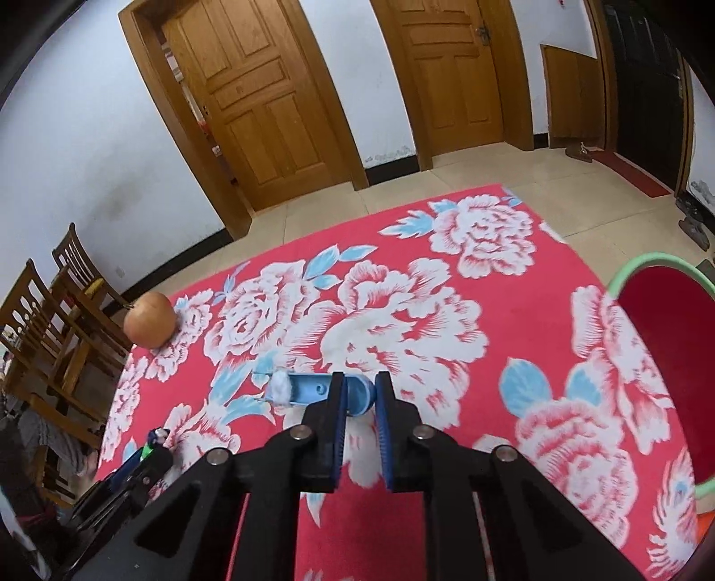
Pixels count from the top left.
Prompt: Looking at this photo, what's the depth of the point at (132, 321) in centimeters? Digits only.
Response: 23.8

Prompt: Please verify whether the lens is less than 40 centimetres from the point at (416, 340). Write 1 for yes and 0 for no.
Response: 1

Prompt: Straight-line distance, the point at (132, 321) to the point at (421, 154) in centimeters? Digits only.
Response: 177.0

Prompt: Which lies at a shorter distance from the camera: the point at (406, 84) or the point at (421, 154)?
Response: point at (406, 84)

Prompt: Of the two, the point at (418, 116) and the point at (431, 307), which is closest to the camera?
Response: point at (431, 307)

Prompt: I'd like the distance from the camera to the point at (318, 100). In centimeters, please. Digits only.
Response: 130.1

